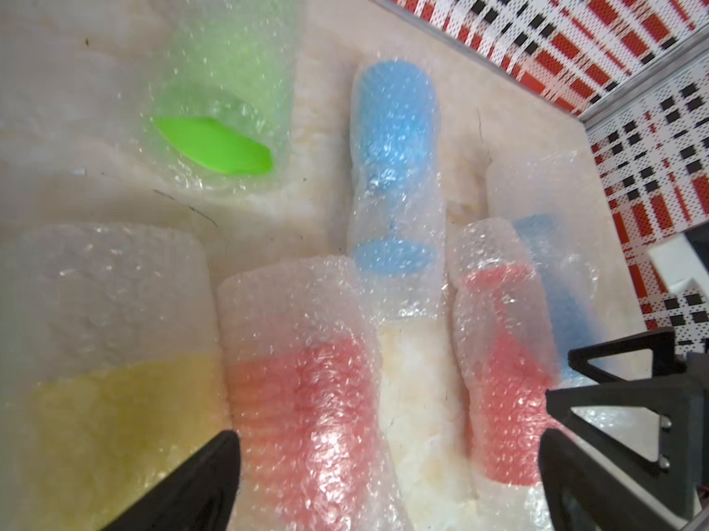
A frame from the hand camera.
**Question:** Can you confirm the jaws are lined up with the bubble wrap located at (100,285) to within 0.05 m? True or false?
**Answer:** False.

**Question:** Fingertips: closer than 0.09 m to the red goblet located at (513,407)? True or false?
**Answer:** False.

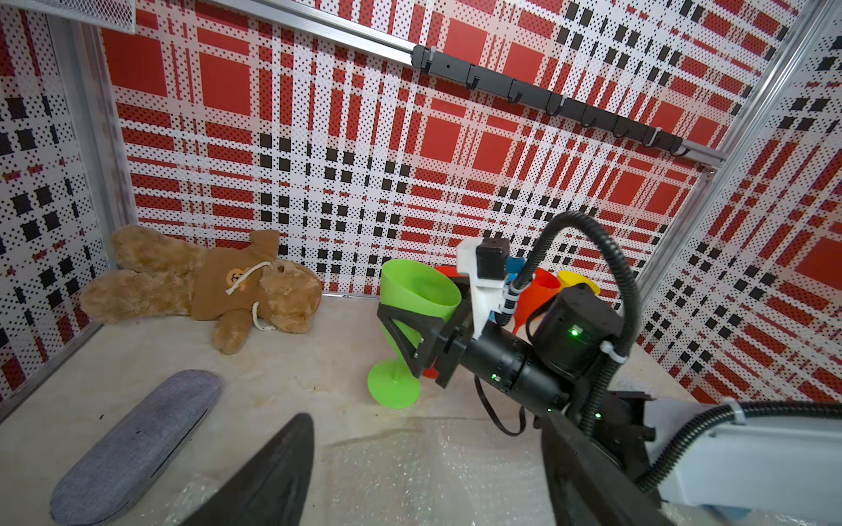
**Question:** Fingertips: closer than 0.9 m to the grey pouch located at (136,446)? True or false?
**Answer:** True.

